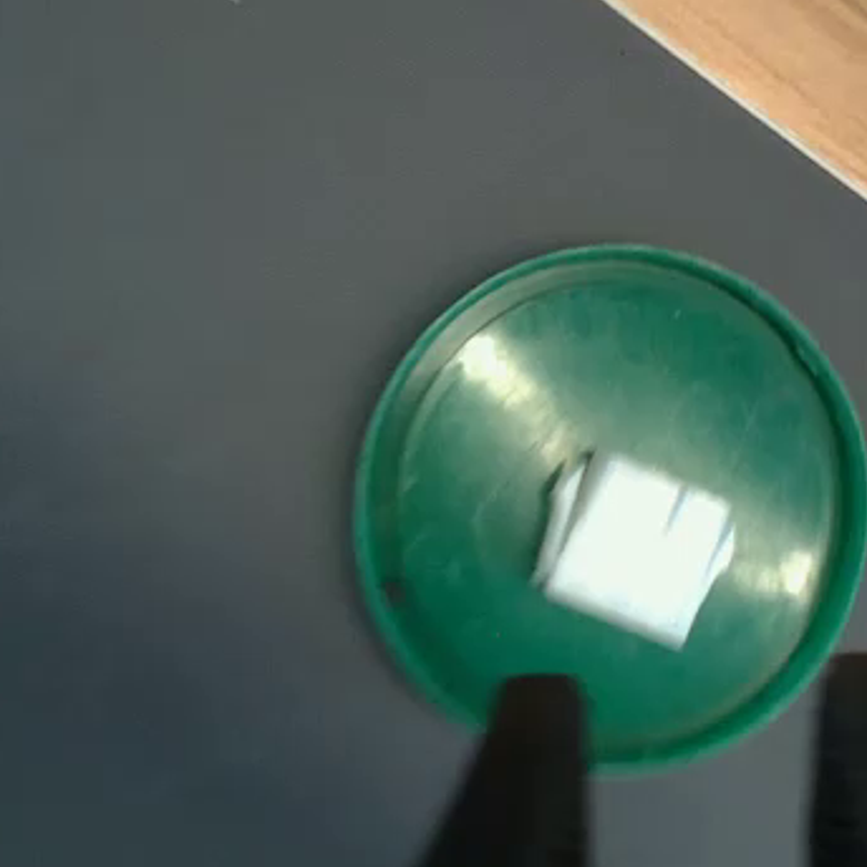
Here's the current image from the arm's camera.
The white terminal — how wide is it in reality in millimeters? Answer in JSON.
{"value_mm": 28}
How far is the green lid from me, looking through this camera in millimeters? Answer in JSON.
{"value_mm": 249}
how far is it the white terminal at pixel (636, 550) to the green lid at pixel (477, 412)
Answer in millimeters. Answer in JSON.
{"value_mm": 34}
